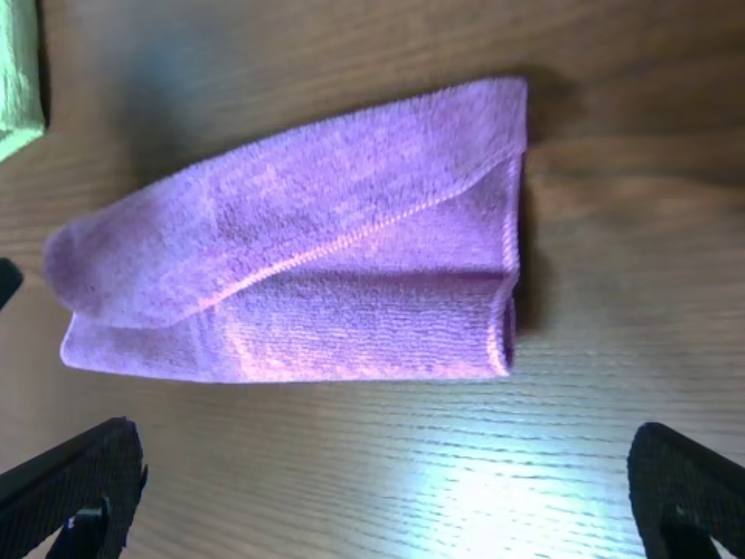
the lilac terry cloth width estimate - 11.5 centimeters
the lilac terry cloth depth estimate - 23.0 centimeters
